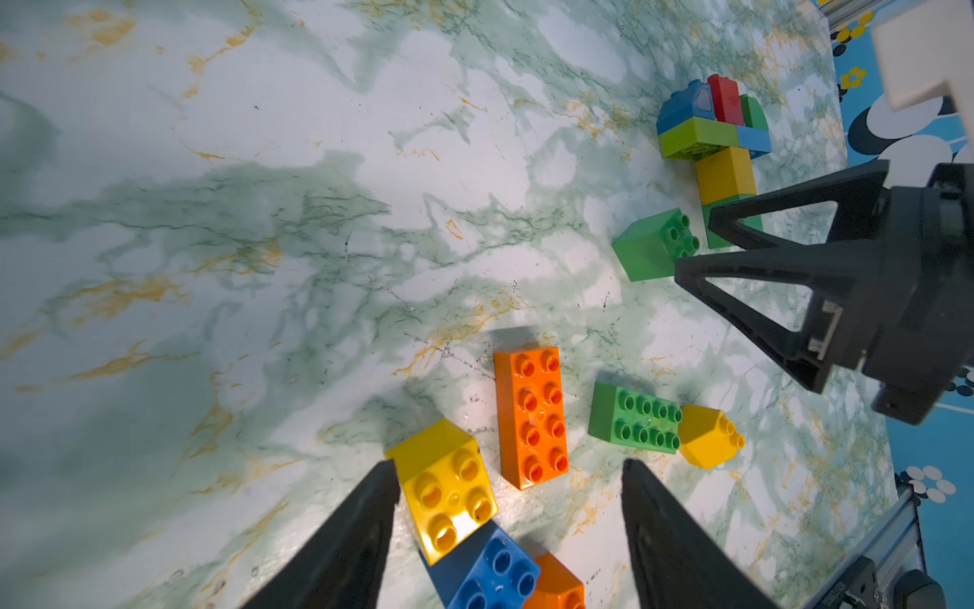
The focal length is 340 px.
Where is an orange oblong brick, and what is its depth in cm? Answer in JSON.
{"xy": [531, 416], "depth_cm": 17.9}
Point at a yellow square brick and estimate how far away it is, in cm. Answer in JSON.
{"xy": [448, 491], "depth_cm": 13.3}
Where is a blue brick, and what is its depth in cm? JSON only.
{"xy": [490, 575], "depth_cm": 13.9}
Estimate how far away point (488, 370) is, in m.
0.190
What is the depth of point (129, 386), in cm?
12.0
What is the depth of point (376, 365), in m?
0.161
